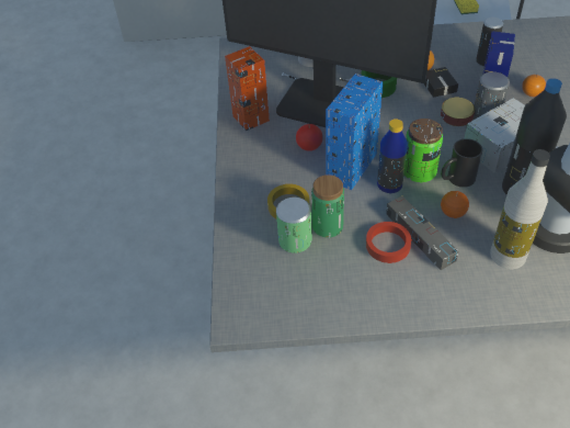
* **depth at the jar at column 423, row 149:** 149 cm.
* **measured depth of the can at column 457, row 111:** 169 cm.
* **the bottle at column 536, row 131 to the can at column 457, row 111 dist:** 35 cm.
